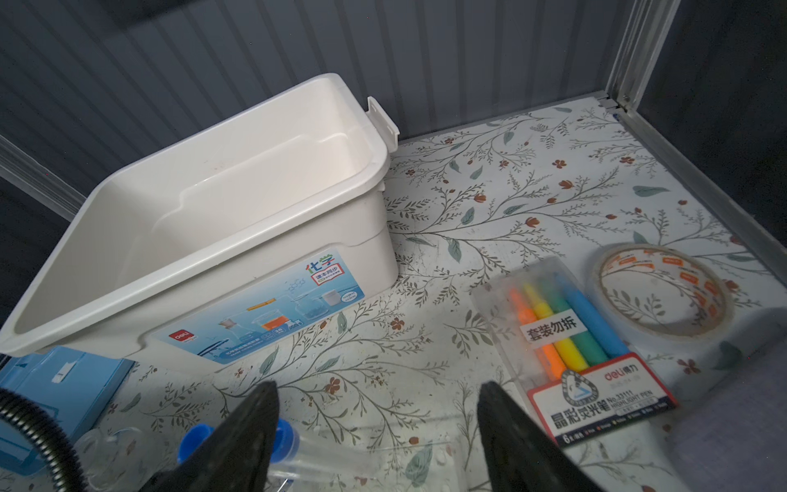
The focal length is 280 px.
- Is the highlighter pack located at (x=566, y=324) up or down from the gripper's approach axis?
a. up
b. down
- b.
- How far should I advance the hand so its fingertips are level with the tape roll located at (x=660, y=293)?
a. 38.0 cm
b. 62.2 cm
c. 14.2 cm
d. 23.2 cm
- c.
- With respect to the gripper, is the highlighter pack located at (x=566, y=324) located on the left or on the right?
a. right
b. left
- a.
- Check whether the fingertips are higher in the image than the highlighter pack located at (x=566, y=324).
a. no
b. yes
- a.
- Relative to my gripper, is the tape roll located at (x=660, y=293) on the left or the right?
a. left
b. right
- b.
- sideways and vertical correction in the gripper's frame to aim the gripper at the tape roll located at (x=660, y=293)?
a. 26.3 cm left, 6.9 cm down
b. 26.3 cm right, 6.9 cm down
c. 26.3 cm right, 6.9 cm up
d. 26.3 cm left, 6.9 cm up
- b.
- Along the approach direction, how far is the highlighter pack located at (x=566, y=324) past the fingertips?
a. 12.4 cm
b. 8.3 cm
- a.
